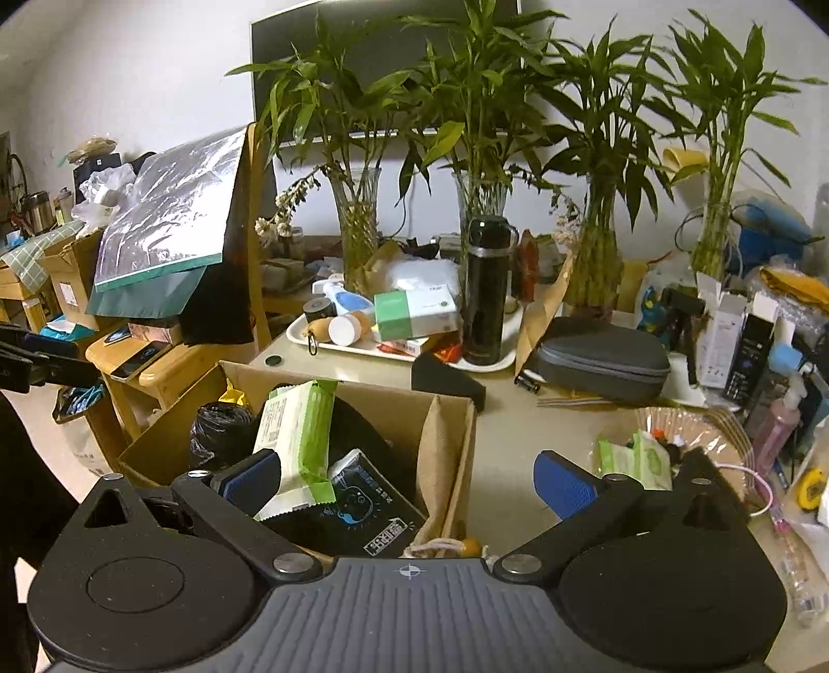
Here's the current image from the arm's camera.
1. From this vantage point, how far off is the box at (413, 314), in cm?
About 63 cm from the camera.
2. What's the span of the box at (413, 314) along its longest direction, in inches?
It comes to about 5 in.
